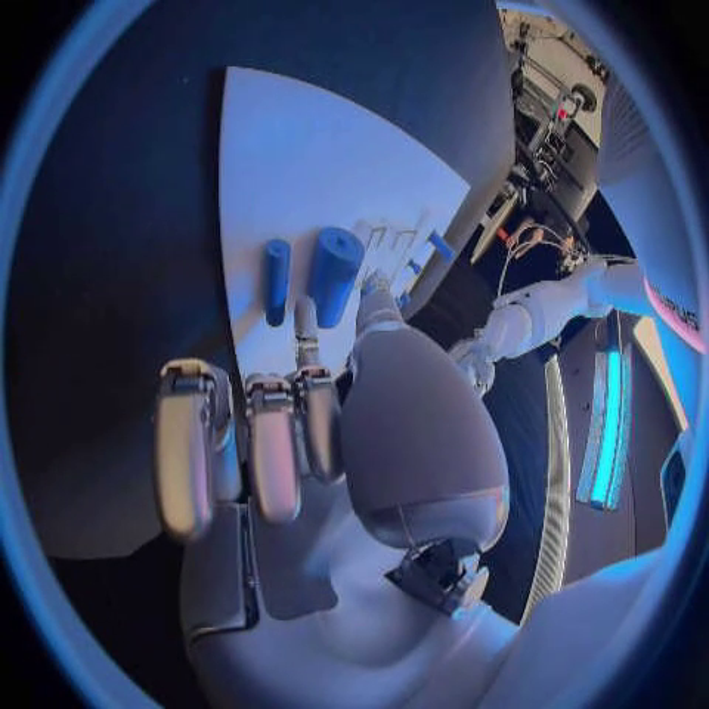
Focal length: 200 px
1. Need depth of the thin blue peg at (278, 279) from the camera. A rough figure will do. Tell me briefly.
Roughly 11 centimetres.
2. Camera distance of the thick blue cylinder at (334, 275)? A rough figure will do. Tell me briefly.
Estimated at 12 centimetres.
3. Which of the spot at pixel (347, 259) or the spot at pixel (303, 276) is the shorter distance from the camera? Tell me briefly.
Pretty sure it's the spot at pixel (347, 259).
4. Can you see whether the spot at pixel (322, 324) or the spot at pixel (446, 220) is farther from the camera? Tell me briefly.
I think the spot at pixel (446, 220).
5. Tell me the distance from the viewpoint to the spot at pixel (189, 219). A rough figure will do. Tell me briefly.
6 centimetres from the camera.
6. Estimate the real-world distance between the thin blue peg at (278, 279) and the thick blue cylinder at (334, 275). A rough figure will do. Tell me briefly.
It's about 4 centimetres.
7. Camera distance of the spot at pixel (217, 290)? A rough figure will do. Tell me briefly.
Maybe 10 centimetres.
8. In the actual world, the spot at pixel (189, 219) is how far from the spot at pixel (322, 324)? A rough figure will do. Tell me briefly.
Straight line: 11 centimetres.
